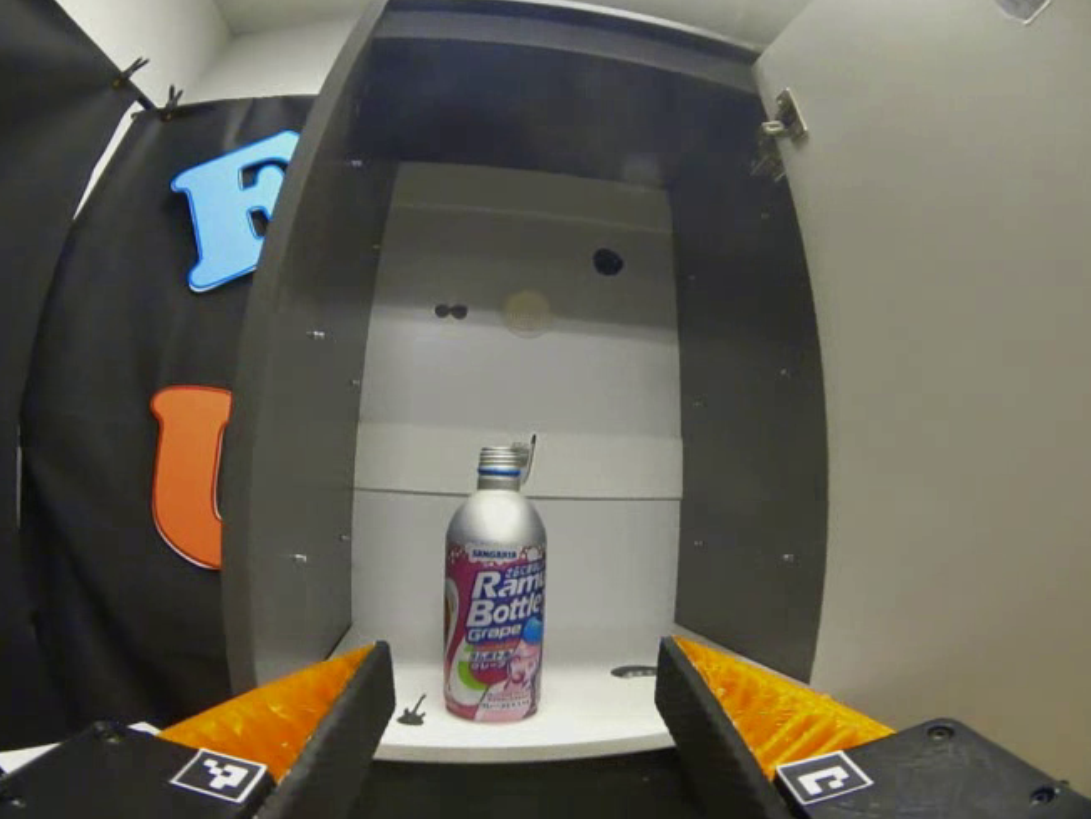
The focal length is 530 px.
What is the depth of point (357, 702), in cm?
11.2
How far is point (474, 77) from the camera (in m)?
0.398
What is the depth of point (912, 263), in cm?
24.8
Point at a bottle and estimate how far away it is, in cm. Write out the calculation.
Pixel: (499, 535)
Opposite edges: (446, 577), (543, 579)
Size in the image = sqrt((543 - 446)**2 + (579 - 577)**2) = 97 px
True size ~ 5.5 cm
Distance from the camera = focal length * true size / size in the image = 530 * 5.5 / 97 = 30.1 cm
